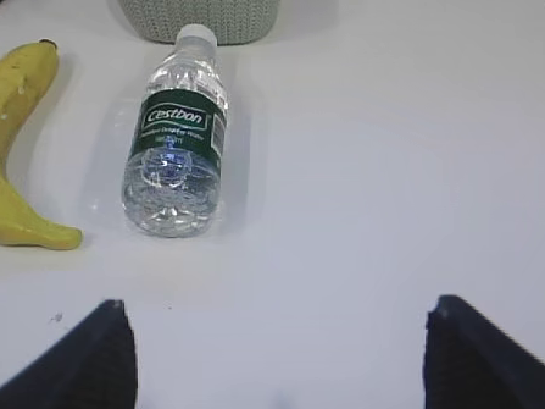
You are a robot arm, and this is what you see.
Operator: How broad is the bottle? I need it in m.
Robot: 0.059 m
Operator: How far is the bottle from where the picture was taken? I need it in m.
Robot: 0.371 m
